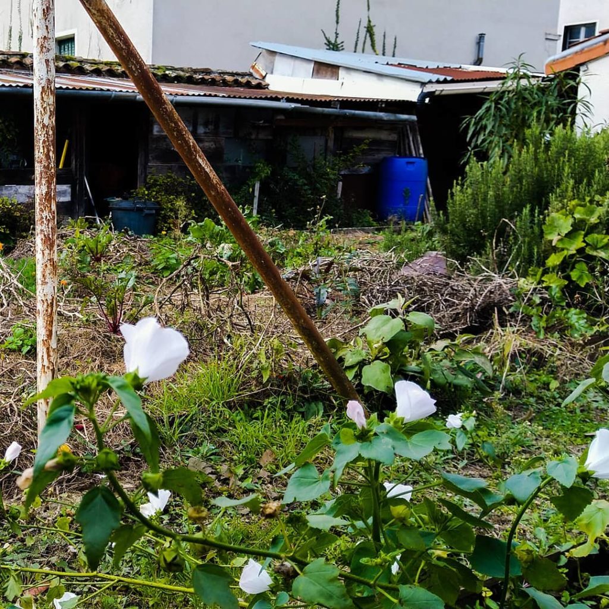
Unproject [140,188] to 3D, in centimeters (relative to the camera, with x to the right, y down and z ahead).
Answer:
(-225, -159, 1011)

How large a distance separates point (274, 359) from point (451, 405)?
108cm

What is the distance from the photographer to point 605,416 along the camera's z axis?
4254mm

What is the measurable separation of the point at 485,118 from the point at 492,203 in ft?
8.05

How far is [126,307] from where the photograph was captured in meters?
4.88

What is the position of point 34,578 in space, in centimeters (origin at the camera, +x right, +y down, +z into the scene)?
(-89, 91, 243)

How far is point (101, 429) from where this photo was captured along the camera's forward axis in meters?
0.98

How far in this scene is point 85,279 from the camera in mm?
5012

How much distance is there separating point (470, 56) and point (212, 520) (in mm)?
18195

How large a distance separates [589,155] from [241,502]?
233 inches

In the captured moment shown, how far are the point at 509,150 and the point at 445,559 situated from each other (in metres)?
6.99

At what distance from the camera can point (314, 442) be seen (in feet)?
4.28

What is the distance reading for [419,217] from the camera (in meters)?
12.4

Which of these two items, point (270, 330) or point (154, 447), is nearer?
point (154, 447)

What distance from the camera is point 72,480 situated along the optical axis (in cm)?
319

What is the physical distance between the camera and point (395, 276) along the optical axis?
5301mm

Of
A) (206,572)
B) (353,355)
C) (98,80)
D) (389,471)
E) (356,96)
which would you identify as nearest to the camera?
(206,572)

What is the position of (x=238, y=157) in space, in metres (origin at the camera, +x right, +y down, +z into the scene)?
(-1.01, -2.25, 11.26)

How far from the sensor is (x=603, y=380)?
1704 mm

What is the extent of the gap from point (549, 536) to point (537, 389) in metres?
1.86

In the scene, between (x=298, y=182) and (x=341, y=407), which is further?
(x=298, y=182)

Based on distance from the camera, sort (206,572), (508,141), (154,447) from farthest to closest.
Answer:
(508,141), (206,572), (154,447)
